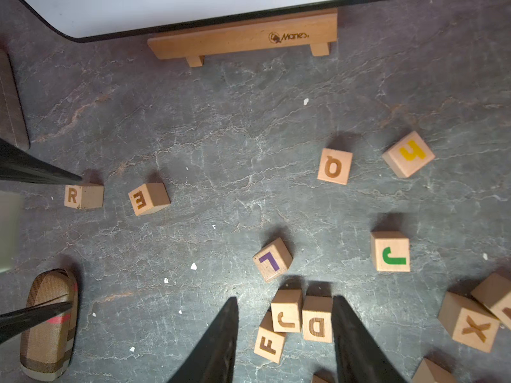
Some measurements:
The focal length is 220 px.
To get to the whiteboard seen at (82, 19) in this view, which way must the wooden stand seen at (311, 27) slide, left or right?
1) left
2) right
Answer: 1)
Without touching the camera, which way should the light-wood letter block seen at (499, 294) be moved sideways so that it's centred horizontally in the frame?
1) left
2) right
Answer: 1)
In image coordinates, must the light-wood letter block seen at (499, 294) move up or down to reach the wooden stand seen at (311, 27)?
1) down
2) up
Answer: 2)
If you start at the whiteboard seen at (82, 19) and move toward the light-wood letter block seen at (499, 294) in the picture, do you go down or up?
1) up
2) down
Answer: 2)
